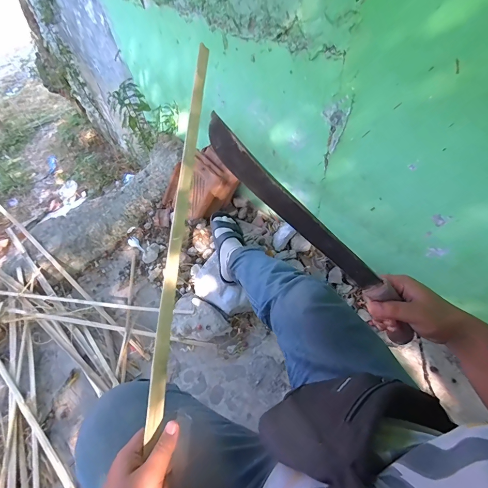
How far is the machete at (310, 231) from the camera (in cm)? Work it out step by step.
Edge pixels: (210, 122), (413, 336)
Real size ≈ 35.5 cm
Size in the image = √((413 - 210)² + (336 - 122)²) = 295 px
Focal length ≈ 300 px
Distance from the camera = focal length · real size / size in the image = 300 · 35.5 / 295 = 36.1 cm
